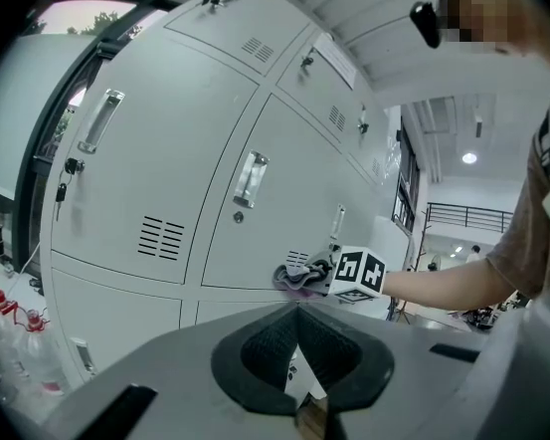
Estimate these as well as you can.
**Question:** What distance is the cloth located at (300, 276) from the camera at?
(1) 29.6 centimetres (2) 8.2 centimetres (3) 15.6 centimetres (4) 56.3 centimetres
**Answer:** 1

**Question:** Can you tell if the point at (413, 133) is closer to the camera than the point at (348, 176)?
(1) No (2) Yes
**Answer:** 1

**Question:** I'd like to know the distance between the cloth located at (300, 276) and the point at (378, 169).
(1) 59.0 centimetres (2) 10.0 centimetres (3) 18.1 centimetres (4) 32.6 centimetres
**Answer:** 1

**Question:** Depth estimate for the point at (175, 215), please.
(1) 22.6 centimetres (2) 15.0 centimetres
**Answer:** 1

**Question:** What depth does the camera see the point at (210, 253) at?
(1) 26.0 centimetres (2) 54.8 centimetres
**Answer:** 1

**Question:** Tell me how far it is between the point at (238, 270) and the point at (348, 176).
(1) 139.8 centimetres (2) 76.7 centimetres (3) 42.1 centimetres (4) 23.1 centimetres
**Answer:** 3

